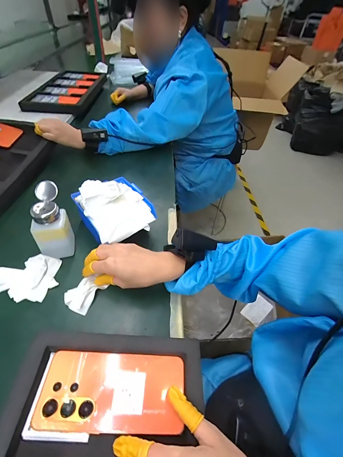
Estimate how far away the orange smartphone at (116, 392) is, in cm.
26.2
